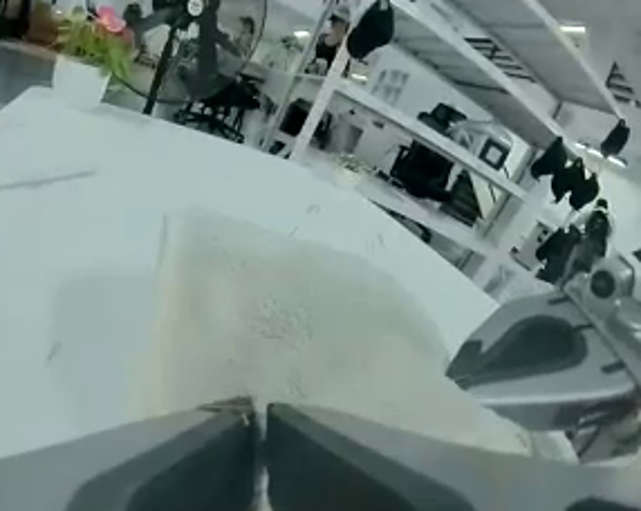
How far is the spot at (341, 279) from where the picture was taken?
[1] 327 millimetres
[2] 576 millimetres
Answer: [1] 327 millimetres
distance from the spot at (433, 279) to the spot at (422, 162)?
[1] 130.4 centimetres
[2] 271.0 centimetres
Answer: [2] 271.0 centimetres
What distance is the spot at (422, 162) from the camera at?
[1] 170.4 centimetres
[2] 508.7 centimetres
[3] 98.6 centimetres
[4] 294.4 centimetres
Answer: [4] 294.4 centimetres
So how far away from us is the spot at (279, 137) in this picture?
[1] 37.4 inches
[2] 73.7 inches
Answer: [2] 73.7 inches
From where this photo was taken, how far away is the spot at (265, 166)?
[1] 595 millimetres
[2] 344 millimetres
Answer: [1] 595 millimetres
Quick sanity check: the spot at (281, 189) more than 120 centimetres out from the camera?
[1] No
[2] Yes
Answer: [1] No
